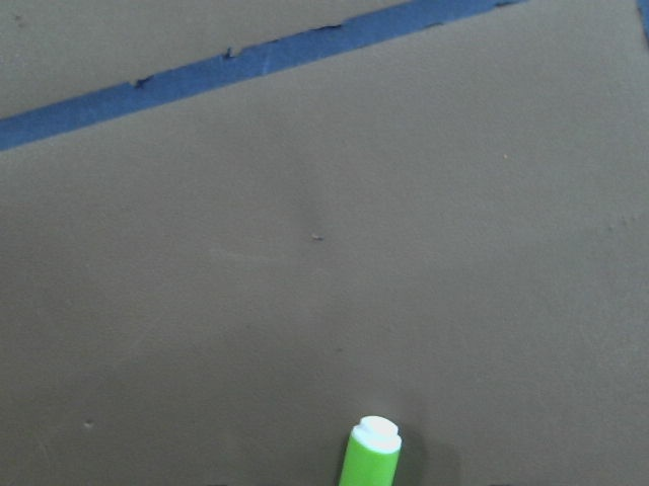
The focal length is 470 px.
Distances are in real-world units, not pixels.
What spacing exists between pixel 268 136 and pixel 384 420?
99 millimetres

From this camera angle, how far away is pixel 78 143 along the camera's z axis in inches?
5.95

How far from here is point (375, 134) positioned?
0.502ft

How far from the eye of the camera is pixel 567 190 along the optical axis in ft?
0.508

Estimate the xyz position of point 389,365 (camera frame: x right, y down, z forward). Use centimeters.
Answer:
(2.1, 3.9, 15.5)

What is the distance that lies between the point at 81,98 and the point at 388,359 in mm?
130

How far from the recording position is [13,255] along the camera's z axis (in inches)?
5.98

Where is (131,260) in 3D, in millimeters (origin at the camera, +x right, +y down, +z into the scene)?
(-63, 5, 153)

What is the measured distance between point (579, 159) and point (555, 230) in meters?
0.025

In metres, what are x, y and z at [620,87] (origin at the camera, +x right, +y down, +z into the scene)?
(0.097, -0.052, 0.154)

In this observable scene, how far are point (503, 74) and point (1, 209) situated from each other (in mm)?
168

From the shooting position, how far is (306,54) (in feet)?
0.498

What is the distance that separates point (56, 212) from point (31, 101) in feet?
0.119

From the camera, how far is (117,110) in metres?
0.151

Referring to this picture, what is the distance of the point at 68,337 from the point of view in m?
0.153

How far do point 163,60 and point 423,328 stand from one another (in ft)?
0.396

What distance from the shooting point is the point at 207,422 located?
0.506 ft

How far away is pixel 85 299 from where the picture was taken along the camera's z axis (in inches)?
6.01
